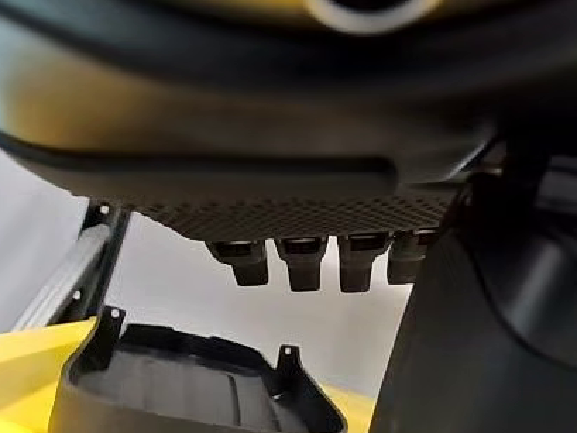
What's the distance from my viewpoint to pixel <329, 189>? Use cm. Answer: Approximately 7.1 centimetres.
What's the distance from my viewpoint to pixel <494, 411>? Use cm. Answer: Approximately 5.7 centimetres.
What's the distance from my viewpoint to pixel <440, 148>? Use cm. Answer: Approximately 6.3 centimetres.
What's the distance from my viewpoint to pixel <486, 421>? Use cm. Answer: Approximately 5.7 centimetres.
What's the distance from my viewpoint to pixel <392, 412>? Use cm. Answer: Approximately 7.5 centimetres.
